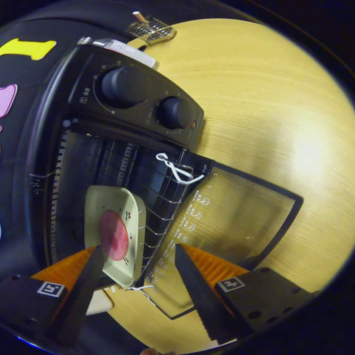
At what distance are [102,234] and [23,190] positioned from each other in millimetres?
494

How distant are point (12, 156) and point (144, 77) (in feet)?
1.938

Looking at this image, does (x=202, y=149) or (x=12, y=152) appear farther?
(x=12, y=152)

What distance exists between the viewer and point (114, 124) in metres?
0.111

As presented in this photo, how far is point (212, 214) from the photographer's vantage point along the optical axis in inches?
8.18

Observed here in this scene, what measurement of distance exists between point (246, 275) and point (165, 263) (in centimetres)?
19.8

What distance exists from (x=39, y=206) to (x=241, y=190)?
207 mm

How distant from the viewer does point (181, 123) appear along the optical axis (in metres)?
0.147

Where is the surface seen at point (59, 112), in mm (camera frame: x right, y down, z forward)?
(-69, -49, 73)

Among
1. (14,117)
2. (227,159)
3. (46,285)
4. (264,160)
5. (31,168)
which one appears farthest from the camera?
(14,117)

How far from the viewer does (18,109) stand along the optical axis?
0.301 m

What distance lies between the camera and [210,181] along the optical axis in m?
0.214

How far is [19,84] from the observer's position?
260 millimetres

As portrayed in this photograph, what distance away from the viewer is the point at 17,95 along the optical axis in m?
0.275

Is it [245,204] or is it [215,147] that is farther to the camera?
[215,147]

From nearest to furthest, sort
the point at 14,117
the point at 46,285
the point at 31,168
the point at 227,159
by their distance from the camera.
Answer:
1. the point at 46,285
2. the point at 31,168
3. the point at 227,159
4. the point at 14,117

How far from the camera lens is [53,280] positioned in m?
0.055

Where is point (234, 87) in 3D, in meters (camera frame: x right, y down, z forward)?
(0.095, -0.149, 0.195)

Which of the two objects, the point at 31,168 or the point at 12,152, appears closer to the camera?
the point at 31,168

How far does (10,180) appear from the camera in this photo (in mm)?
345

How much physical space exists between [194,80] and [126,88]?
0.637 ft

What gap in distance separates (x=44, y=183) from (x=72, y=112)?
58 mm

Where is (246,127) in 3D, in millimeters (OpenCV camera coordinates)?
(95, -74, 189)
